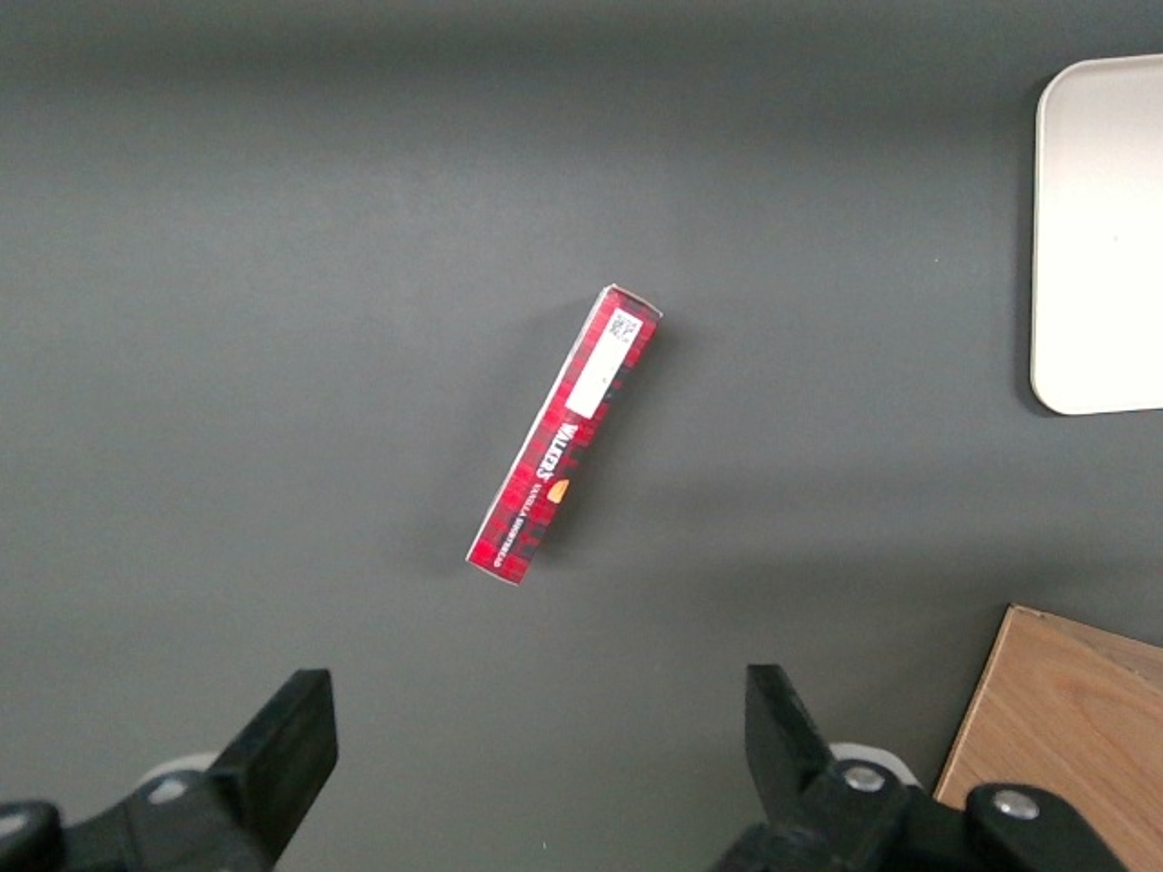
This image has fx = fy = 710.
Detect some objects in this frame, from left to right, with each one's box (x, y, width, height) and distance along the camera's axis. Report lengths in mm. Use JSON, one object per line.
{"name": "red plaid box", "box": [467, 285, 194, 300], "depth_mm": 463}
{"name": "white tray", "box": [1030, 54, 133, 360], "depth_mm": 555}

